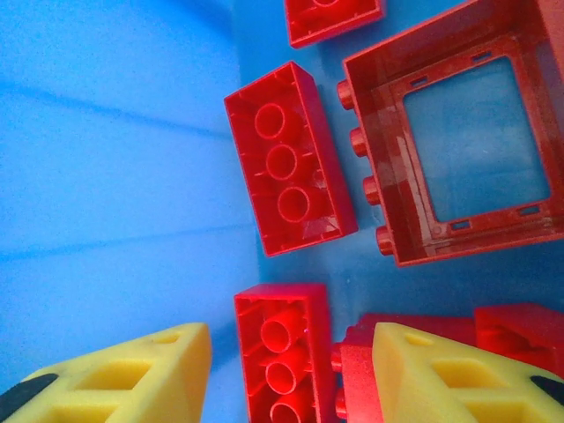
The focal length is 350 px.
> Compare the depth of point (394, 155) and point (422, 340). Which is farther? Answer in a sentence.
Point (394, 155), it's more distant.
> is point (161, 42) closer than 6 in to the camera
Yes
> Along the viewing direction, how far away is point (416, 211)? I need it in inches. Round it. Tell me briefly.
Around 5 in.
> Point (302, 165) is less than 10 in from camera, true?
Yes
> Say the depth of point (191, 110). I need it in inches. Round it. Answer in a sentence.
I'd estimate 5 in.
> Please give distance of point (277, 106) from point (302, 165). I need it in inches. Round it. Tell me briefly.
1 in or so.
